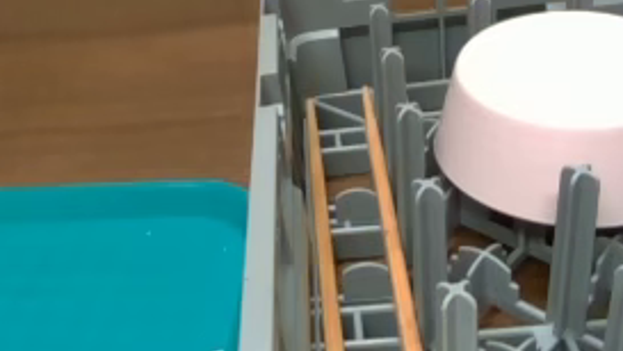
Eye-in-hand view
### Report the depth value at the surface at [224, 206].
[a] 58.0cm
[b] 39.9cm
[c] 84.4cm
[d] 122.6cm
b

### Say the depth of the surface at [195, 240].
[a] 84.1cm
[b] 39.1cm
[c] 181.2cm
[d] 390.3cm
b

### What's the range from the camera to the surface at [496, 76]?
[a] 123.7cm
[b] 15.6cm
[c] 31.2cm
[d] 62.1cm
c

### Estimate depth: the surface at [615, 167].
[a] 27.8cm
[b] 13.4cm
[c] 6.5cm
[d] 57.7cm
a

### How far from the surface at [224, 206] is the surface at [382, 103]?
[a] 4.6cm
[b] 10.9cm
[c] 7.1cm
b

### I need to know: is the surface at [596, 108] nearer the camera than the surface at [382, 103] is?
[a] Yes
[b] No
a

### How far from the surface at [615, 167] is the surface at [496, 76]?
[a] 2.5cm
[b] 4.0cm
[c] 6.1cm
c

